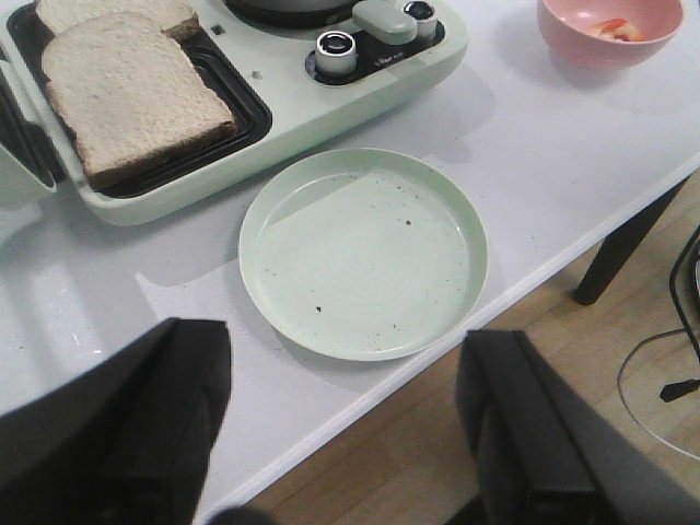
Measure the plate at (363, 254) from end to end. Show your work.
Physical span ≈ 18.3 cm
Edges: (238, 254), (487, 254)
Apparent span = 487 - 238 = 249 px
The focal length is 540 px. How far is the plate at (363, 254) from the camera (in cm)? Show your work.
Depth = focal length × physical span / apparent span = 540 × 18.3 / 249 = 39.7 cm
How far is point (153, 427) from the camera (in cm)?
8.2
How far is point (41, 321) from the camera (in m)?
0.378
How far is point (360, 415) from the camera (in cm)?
35.1
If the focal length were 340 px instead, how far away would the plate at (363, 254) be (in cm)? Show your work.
Depth = focal length × physical span / apparent span = 340 × 18.3 / 249 = 25.0 cm
